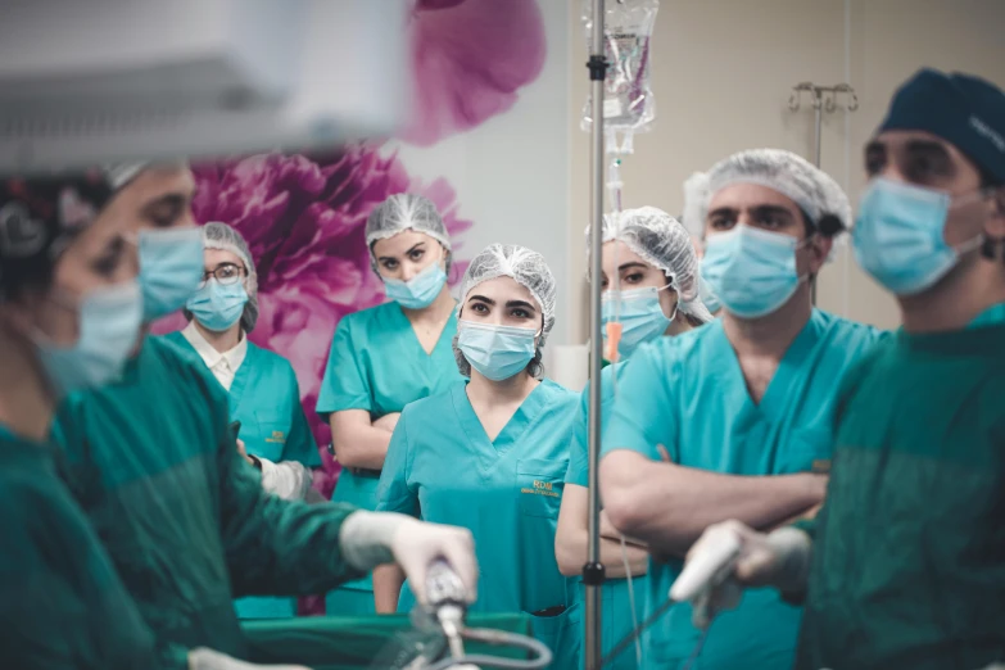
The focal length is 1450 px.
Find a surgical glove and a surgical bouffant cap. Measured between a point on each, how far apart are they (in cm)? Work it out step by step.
Surgical glove: at (408, 547), depth: about 191.5 cm
Surgical bouffant cap: at (774, 179), depth: about 198.7 cm
Gap in the image plane: about 70.0 cm
Depth gap = 198.7 - 191.5 = 7.2 cm
Distance = sqrt(gap in the image plane^2 + depth gap^2) = sqrt(70.0^2 + 7.2^2) = 70.4 cm
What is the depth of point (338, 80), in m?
1.795
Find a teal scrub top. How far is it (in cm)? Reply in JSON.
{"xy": [732, 443], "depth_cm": 202.1}
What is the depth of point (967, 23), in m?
2.133
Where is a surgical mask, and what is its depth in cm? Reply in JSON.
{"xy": [905, 236], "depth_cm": 182.4}
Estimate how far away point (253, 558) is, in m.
1.960
